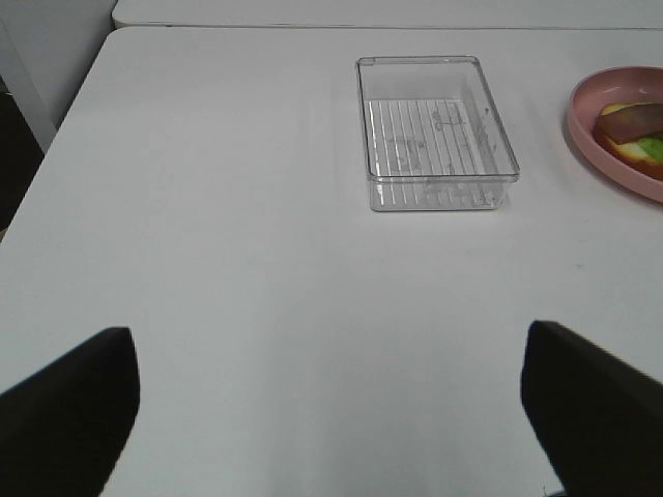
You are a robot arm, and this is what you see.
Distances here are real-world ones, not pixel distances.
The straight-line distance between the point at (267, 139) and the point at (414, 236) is 19.4 cm.
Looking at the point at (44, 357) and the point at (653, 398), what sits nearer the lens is the point at (653, 398).
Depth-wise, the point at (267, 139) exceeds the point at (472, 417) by 18.9 cm.
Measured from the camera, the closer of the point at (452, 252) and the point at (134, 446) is the point at (134, 446).
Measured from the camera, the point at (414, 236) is 45.9 cm away.
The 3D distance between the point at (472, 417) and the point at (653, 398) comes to 29.3 cm.
